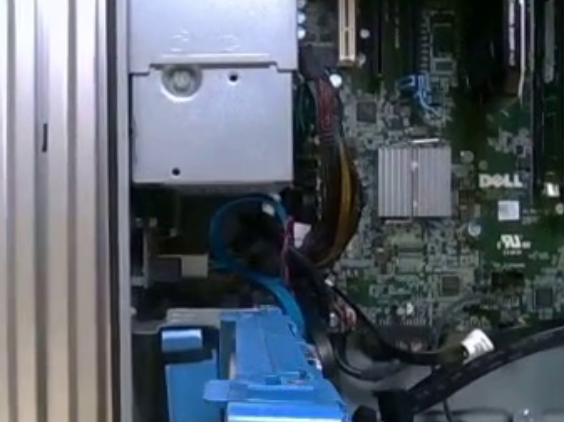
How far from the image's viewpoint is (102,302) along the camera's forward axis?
16.39 inches

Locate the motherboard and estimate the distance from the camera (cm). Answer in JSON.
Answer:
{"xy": [467, 263], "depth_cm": 41.4}

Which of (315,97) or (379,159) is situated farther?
(379,159)

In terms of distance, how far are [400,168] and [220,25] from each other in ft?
0.591

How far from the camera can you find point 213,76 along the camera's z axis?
25.9 centimetres

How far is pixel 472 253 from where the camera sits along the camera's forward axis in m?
0.414

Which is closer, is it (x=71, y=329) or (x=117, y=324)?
(x=117, y=324)

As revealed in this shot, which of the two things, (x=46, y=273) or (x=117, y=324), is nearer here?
(x=117, y=324)

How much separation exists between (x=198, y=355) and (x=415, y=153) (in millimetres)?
201

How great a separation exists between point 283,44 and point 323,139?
3.20 inches

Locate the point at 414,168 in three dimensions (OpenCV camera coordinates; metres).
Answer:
(0.078, -0.025, 0.405)

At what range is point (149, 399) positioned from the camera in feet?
0.925

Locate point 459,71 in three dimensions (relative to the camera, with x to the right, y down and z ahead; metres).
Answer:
(0.105, -0.083, 0.414)

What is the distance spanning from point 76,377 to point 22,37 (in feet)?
0.728

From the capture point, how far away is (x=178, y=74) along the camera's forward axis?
25.8 cm

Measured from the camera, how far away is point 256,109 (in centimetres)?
26.0

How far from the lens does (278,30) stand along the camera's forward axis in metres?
0.260

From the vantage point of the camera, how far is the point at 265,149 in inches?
10.23
